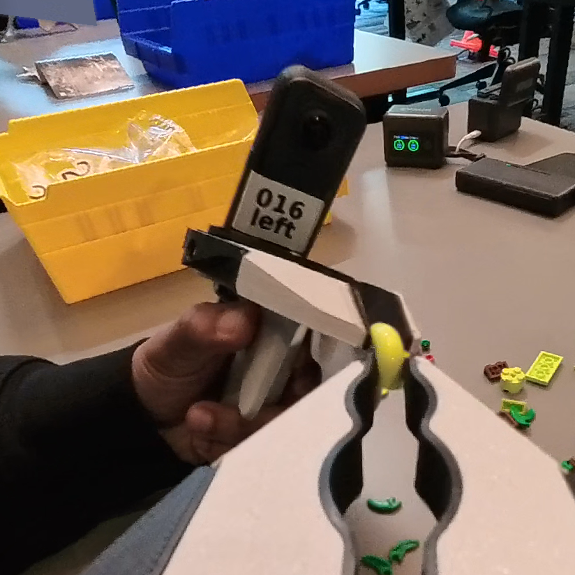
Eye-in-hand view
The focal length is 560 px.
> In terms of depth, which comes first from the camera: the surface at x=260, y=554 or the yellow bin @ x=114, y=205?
the surface at x=260, y=554
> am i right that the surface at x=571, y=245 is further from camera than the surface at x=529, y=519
yes
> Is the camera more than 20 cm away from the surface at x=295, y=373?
yes
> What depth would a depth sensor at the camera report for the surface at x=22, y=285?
58.8 cm
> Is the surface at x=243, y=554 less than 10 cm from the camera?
yes
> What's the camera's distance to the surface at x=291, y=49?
90.8 cm
